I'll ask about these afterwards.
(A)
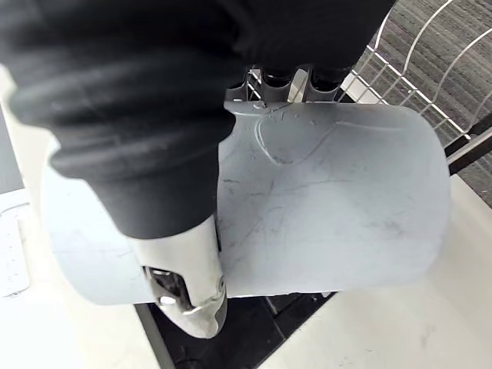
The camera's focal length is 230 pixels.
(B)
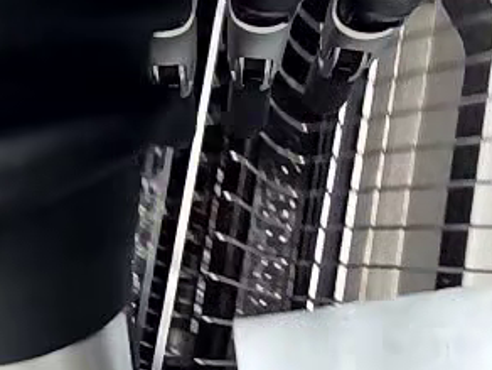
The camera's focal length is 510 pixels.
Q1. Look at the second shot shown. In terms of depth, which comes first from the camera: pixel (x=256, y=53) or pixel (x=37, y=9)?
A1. Going with pixel (x=37, y=9).

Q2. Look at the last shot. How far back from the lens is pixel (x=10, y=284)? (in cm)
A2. Somewhere near 5.3 centimetres.

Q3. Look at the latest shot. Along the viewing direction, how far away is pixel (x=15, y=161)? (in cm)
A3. It's about 5.0 centimetres away.

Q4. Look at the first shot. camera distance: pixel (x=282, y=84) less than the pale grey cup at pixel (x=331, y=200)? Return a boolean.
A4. False

